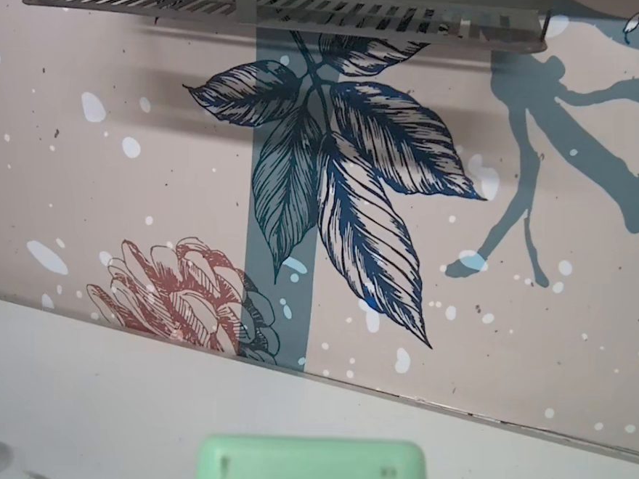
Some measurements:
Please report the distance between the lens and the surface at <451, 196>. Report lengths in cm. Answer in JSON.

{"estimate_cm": 50.7}

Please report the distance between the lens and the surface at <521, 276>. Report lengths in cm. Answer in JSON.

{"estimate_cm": 50.8}

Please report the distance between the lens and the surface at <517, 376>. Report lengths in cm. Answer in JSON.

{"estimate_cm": 53.1}

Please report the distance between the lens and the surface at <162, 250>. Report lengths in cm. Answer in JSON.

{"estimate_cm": 60.2}

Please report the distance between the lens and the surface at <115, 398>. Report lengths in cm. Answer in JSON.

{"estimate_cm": 47.4}

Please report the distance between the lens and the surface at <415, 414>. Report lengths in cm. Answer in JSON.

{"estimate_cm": 50.6}

